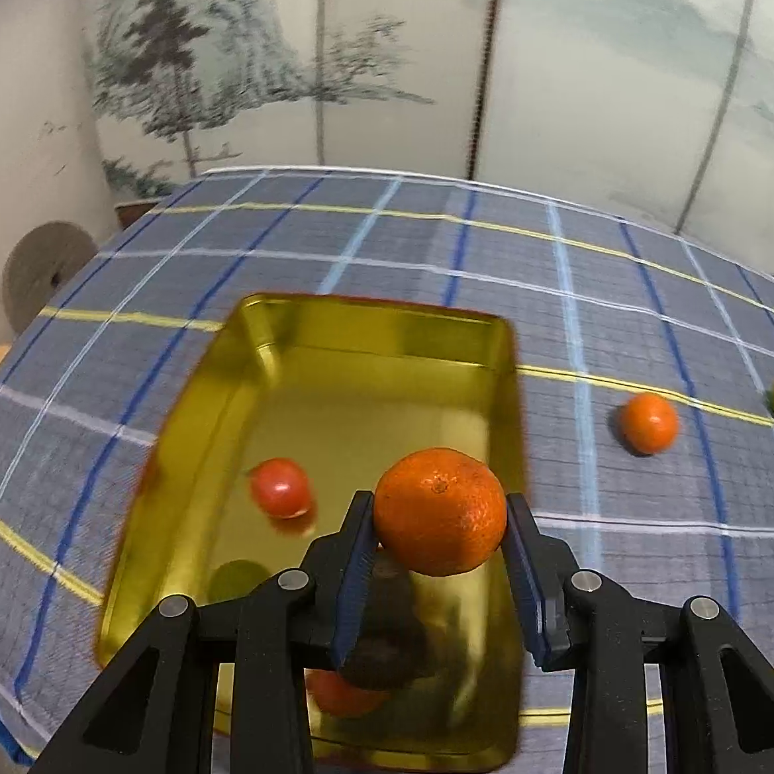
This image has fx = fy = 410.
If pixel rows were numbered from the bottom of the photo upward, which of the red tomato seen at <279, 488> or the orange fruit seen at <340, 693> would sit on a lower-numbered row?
the orange fruit
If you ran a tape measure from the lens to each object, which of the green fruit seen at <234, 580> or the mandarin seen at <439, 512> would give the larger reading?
the green fruit
